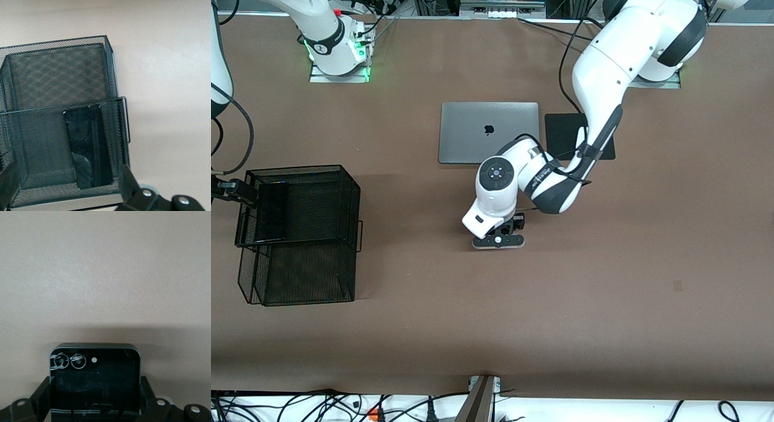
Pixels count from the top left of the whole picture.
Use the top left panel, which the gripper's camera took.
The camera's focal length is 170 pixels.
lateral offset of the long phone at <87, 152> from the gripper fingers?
right by 0.9 inches

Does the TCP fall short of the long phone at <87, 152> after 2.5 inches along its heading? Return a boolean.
true

